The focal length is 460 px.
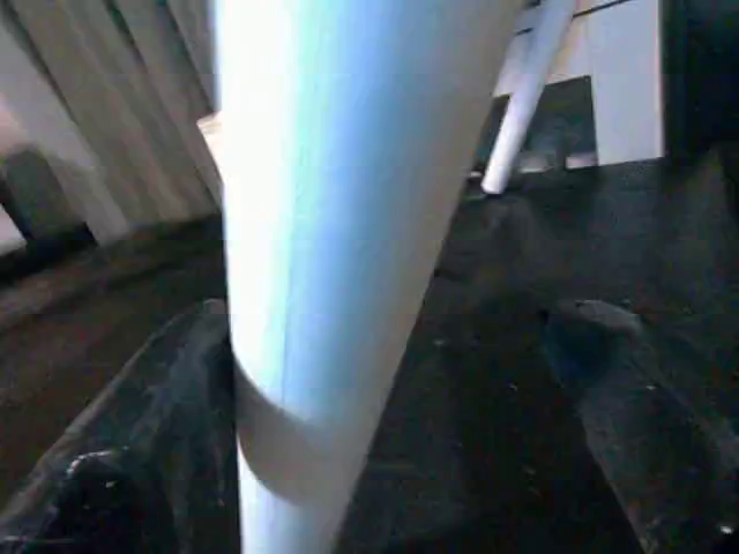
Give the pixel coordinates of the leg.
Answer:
[336,230]

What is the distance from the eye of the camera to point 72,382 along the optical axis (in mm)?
415

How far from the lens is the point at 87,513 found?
55 millimetres

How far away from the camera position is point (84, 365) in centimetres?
44.0

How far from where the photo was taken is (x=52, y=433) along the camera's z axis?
348 millimetres

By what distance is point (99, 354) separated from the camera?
0.451 meters

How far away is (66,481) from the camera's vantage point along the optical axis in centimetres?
5.5

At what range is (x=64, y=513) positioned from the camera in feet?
0.176
